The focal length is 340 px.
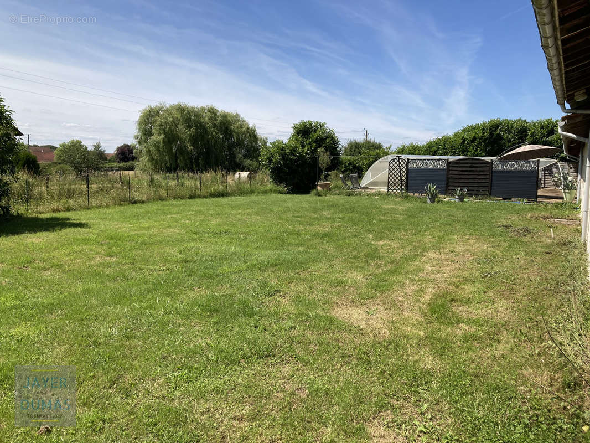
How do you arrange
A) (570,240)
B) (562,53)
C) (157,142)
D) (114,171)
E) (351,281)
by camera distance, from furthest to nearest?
(157,142) > (114,171) > (570,240) > (351,281) > (562,53)

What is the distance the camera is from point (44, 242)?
6.37m

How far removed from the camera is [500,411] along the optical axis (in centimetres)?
215

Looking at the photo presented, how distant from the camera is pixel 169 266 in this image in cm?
509

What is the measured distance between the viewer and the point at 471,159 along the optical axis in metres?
16.0

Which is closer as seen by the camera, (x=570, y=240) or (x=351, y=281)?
(x=351, y=281)

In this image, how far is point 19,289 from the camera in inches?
157

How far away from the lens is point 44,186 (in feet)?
36.8

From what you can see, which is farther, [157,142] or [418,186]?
[157,142]

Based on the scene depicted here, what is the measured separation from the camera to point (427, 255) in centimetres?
589

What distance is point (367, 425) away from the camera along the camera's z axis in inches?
82.1

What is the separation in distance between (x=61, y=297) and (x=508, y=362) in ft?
14.4

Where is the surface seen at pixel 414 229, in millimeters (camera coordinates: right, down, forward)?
(2836, 191, 8172)

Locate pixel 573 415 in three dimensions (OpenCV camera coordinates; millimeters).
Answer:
(1682, 1168, 2074)

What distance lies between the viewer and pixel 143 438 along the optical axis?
196 centimetres

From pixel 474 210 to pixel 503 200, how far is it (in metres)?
4.53

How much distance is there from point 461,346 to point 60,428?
9.71ft

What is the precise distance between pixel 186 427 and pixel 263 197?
14511mm

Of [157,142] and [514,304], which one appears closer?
[514,304]

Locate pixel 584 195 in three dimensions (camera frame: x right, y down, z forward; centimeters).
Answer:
(559, -50, 663)

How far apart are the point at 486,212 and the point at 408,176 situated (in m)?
7.04

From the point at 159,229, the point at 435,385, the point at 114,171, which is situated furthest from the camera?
the point at 114,171

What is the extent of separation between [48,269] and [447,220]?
29.3ft
